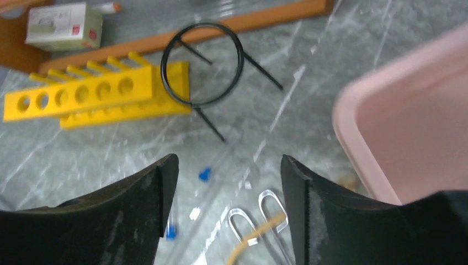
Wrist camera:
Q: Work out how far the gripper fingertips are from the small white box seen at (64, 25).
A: The separation between the fingertips and the small white box measures 38.1 cm.
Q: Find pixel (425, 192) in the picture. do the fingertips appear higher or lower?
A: In the picture, the fingertips appear higher than pixel (425, 192).
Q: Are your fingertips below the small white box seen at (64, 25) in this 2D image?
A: Yes.
